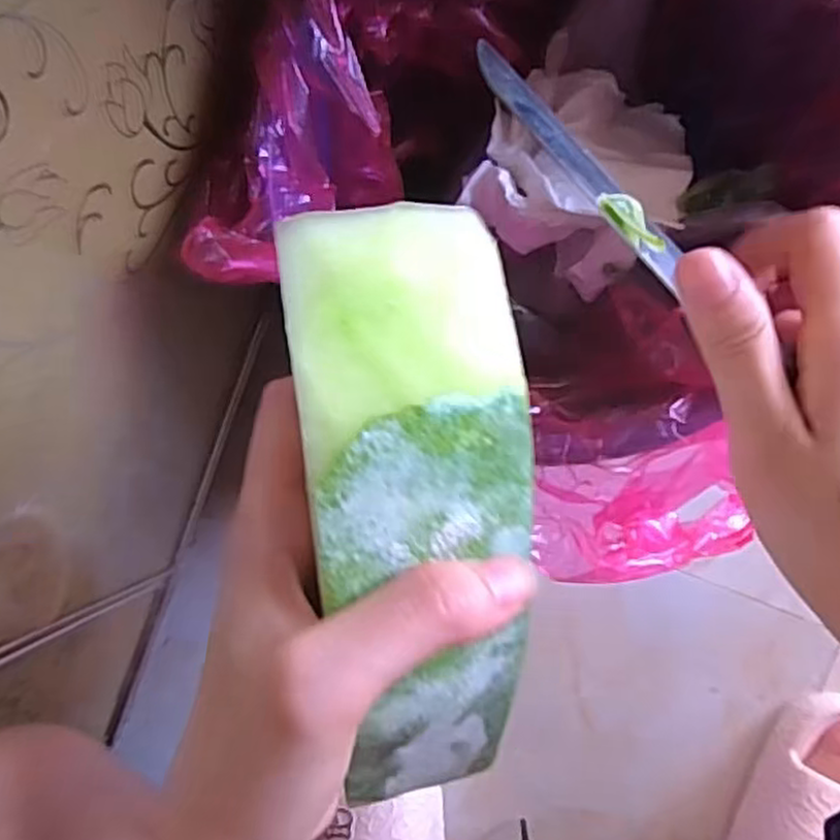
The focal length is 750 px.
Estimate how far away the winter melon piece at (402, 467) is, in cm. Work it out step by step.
Edge pixels: (387, 205), (460, 780)
Real span ≈ 15.0 cm
Span in the image = sqrt((460 - 387)^2 + (780 - 205)^2) = 580 px
Depth = focal length * real span / span in the image = 750 * 15.0 / 580 = 19.4 cm
